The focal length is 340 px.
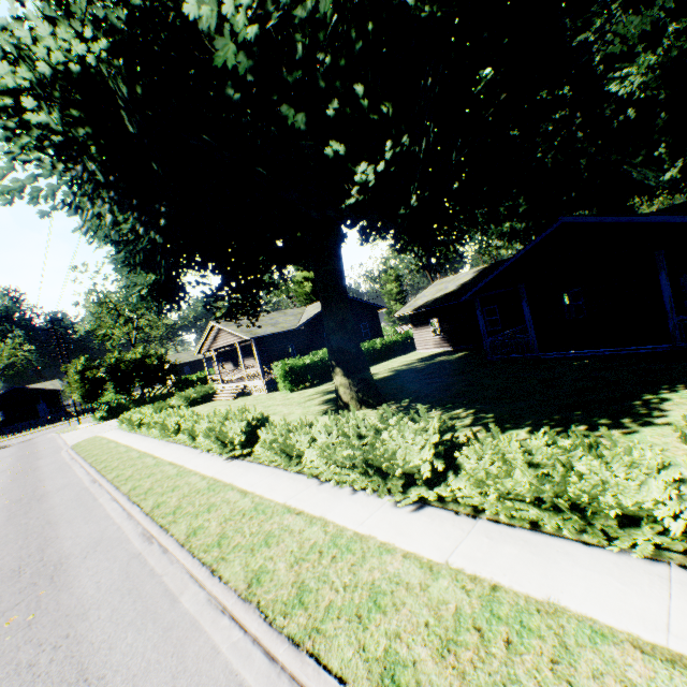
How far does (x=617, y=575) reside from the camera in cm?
388

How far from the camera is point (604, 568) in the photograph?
4020mm

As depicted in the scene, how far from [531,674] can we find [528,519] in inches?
94.8

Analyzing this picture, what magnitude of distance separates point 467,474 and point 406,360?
832 inches

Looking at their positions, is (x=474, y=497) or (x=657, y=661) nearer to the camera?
(x=657, y=661)

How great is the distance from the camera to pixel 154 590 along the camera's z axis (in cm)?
579

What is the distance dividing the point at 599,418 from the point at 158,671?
963 centimetres

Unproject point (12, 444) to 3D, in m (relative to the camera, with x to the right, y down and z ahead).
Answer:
(-32.75, 10.03, 33.97)

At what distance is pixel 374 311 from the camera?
36.2 m

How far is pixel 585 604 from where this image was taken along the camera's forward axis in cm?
364

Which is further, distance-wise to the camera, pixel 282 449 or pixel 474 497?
pixel 282 449

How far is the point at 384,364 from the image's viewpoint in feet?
89.7

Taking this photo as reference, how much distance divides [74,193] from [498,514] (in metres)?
12.1

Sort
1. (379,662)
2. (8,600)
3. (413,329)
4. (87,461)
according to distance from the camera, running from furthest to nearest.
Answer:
1. (413,329)
2. (87,461)
3. (8,600)
4. (379,662)

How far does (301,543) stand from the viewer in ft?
19.4

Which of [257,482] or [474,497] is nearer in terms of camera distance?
[474,497]

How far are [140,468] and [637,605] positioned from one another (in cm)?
1485

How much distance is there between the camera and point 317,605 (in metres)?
4.48

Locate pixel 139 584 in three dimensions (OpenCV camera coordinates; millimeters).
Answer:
(-3616, 4261, 6074)

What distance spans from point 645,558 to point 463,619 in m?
2.29

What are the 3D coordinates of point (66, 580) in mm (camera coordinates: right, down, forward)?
(-5478, 4673, 6781)

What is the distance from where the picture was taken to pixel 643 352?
512 inches

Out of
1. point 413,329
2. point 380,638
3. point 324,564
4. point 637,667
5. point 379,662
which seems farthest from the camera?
point 413,329
